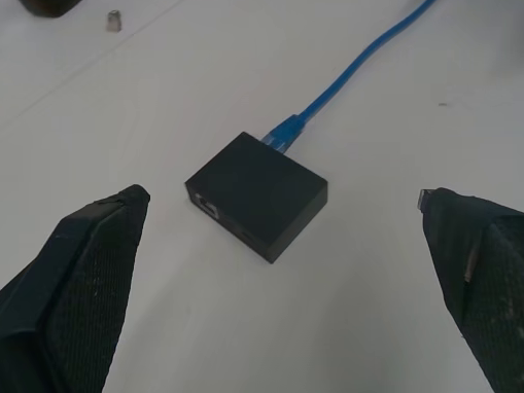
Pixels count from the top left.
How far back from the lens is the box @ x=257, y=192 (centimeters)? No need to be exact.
19 centimeters
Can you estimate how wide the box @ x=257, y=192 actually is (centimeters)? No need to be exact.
6 centimeters
